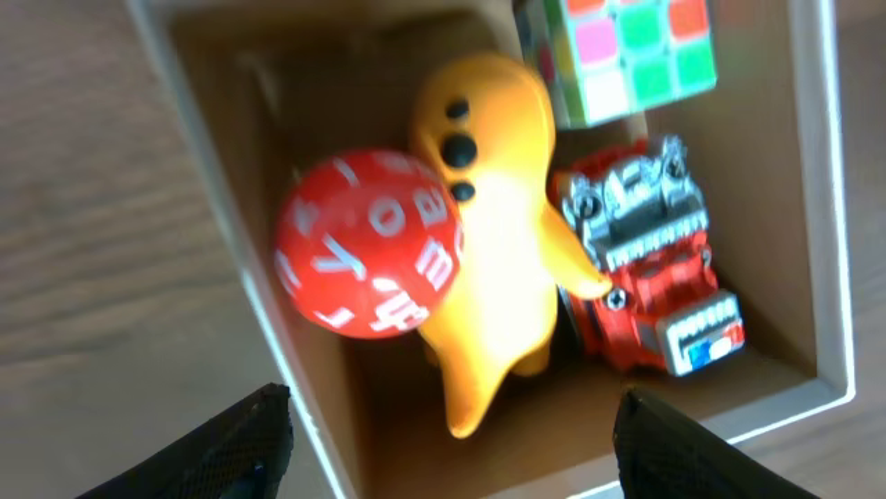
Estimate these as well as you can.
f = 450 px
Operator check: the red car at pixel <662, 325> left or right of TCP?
right
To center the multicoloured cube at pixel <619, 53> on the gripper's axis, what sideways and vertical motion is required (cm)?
right by 6.5cm; up by 6.5cm
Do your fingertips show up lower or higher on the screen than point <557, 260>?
lower
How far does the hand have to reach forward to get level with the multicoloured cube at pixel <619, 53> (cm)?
11.0cm
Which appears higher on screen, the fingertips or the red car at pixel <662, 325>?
the red car at pixel <662, 325>
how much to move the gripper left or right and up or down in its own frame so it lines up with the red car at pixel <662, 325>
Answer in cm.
right by 8.1cm; down by 2.7cm
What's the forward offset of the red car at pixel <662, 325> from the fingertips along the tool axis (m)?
0.068m
